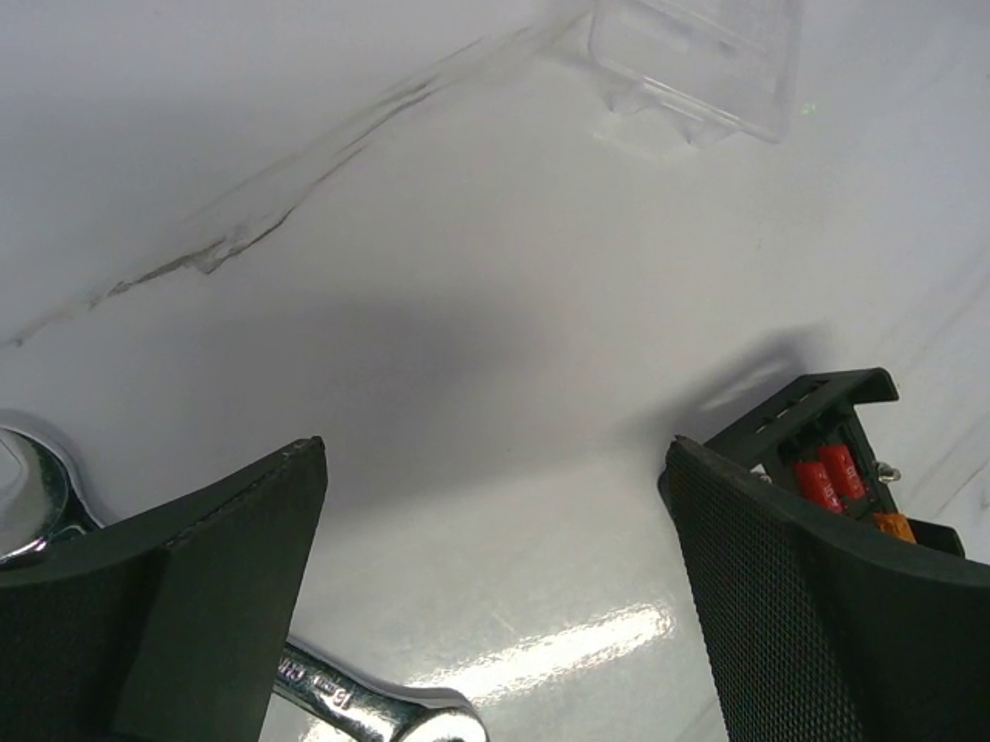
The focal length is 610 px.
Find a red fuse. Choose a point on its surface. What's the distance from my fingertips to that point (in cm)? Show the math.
Where the fingertips would meet: pixel (469, 446), depth ~ 15.0 cm
Red fuse: pixel (837, 456), depth ~ 20.4 cm
Ahead = object depth - fingertip depth = 20.4 - 15.0 = 5.4 cm
Right of the fingertips ~ 12.3 cm
Down from the fingertips ~ 1.0 cm
Straight-line distance = sqrt(ahead**2 + right**2 + down**2) = sqrt(5.4**2 + 12.3**2 + 1.0**2) = 13.5 cm
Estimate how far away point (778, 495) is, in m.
0.104
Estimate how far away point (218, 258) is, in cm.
17.4
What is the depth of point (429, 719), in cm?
18.2
